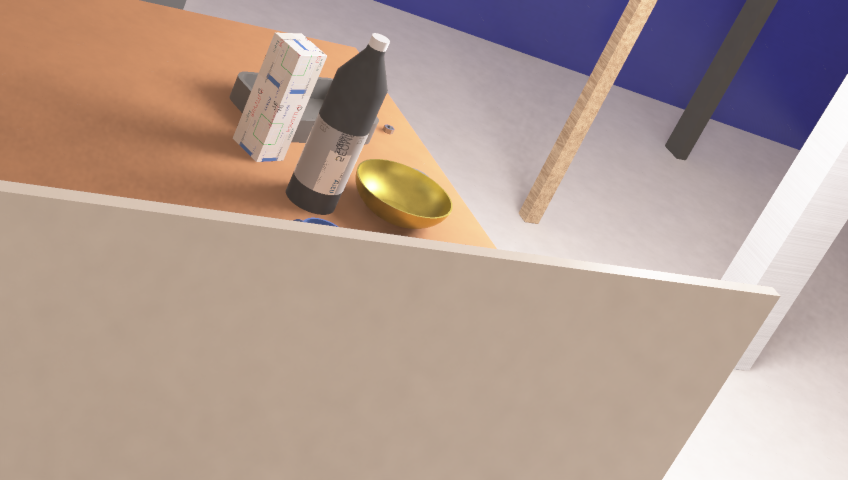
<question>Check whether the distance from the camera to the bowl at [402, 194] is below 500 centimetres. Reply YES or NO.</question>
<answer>YES.</answer>
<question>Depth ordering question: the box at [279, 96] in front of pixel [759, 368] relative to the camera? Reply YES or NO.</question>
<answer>YES.</answer>
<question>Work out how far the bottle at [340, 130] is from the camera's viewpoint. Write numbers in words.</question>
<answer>Two hundred twenty-three centimetres.</answer>
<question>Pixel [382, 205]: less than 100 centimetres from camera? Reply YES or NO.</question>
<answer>NO.</answer>
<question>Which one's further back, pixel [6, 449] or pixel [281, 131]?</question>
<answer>Pixel [281, 131].</answer>
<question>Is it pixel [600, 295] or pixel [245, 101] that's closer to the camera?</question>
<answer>Pixel [600, 295].</answer>
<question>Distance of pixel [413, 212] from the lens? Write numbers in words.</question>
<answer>Two hundred forty-five centimetres.</answer>
